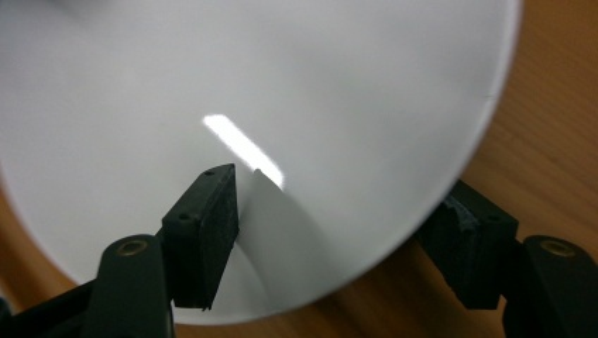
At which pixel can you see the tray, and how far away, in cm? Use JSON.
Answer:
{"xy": [374, 121], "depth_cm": 8.6}

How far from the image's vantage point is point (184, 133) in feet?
0.334

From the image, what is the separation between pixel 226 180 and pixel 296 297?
0.041 m

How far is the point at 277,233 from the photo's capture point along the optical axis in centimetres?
9.0

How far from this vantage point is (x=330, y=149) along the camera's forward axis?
3.51 inches

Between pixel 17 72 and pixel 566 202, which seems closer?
pixel 566 202

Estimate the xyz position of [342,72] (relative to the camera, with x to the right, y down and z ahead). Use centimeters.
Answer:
(1.3, -2.9, 9.1)

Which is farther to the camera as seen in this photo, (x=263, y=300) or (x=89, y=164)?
(x=89, y=164)

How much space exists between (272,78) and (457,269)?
7.4 centimetres

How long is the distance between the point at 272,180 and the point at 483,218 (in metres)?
0.055

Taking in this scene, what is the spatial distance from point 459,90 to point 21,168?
0.523 feet

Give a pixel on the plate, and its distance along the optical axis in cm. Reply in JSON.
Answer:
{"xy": [247, 69], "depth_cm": 9.9}

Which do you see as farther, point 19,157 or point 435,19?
point 19,157

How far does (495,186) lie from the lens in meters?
0.103

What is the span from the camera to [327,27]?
94mm

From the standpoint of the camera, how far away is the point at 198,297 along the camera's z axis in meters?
0.067

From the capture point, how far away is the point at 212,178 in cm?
8.4

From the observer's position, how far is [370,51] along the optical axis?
8.9 cm

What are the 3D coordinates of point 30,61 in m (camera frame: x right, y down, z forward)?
(-0.112, -0.045, 0.127)
